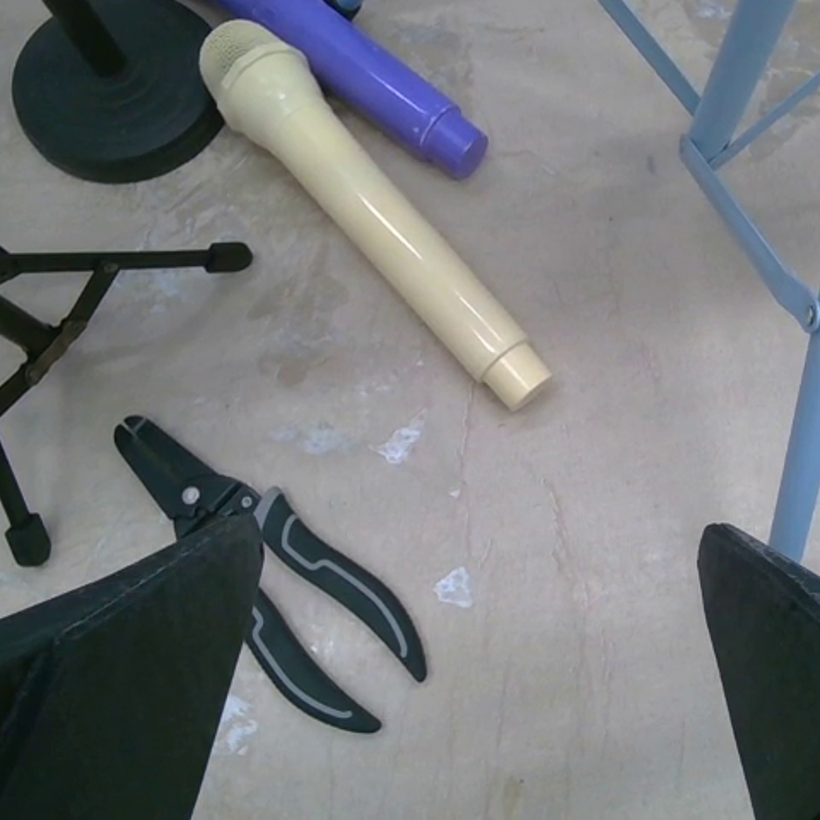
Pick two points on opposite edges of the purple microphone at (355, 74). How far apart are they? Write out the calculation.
True span ≈ 3.2 cm
Endpoints: (338, 96), (378, 45)
Span in pixels = √((378 - 338)² + (96 - 45)²) = 65 px
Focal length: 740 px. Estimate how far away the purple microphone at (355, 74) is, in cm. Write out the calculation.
Distance = focal length × true span / span in pixels = 740 × 3.2 / 65 = 36.4 cm
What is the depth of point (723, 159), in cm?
34.8
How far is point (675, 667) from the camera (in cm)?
31.6
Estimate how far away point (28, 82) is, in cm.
37.2
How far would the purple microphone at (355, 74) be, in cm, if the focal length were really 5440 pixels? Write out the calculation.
Distance = focal length × true span / span in pixels = 5440 × 3.2 / 65 = 267.8 cm
